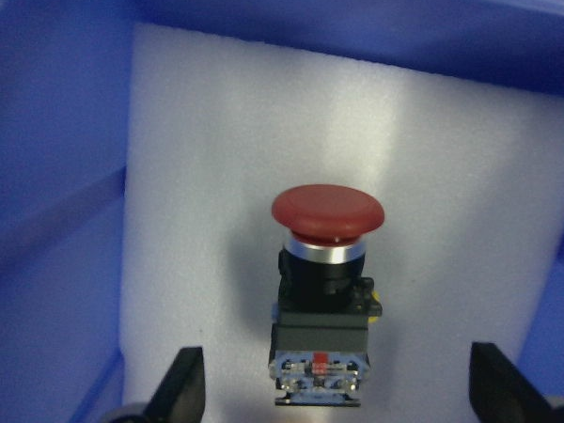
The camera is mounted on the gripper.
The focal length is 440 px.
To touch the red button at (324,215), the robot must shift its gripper 4 mm left, 53 mm up and 7 mm back.
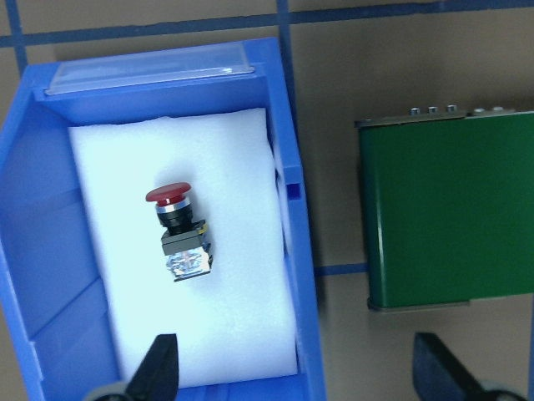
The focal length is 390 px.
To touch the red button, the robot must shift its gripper 93 mm left, 46 mm up and 159 mm forward.
